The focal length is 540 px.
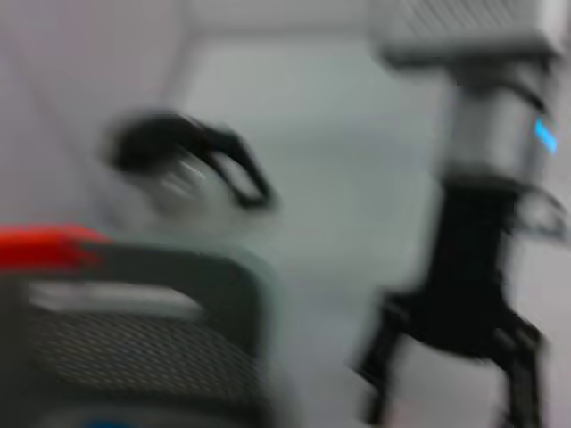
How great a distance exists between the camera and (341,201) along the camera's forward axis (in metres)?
0.539

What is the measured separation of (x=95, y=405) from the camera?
0.426 m

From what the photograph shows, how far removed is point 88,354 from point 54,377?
1.99 inches

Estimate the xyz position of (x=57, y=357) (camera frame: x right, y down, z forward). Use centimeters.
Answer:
(-15.8, 9.9, 39.0)

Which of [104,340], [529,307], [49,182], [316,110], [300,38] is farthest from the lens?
[300,38]

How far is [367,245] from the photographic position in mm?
500

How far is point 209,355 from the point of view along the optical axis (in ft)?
1.182

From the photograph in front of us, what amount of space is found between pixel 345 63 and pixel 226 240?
0.301 meters

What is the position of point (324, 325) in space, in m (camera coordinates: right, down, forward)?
(0.037, 0.089, 0.453)

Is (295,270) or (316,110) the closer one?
(295,270)

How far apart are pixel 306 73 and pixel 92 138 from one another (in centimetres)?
27.3

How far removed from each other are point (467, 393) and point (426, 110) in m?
0.327

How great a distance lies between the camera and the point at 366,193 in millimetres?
543

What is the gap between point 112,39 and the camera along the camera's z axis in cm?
63.1

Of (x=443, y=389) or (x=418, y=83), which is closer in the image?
(x=443, y=389)

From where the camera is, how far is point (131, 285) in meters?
0.319

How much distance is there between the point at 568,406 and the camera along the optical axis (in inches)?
15.19

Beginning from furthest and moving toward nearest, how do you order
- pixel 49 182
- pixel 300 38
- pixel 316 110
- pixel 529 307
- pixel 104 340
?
pixel 300 38
pixel 316 110
pixel 49 182
pixel 529 307
pixel 104 340

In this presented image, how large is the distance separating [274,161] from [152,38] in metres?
0.276

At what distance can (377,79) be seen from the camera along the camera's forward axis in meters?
0.658

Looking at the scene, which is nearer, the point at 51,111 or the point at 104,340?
the point at 104,340

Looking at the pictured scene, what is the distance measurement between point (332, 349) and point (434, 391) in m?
0.082

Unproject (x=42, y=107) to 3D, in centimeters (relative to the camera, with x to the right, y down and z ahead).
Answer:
(-22.0, -10.3, 51.0)
